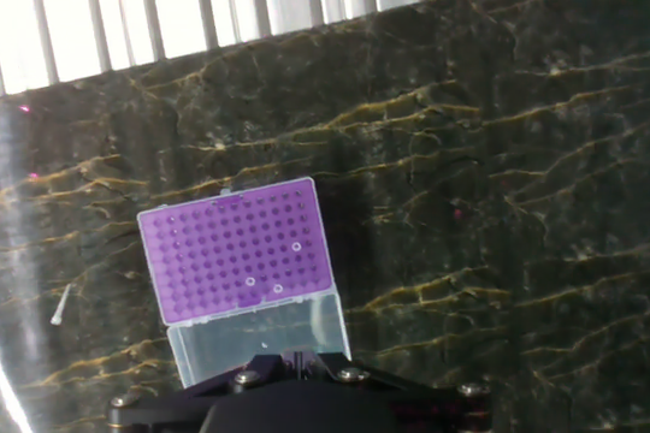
How wide is the purple rack, so I know how far to open the claw in inches? Digits only. 3.2
length the purple rack please
Answer in inches. Digits only. 4.8
Quick one: depth of the purple rack in inches? Digits only. 14.8
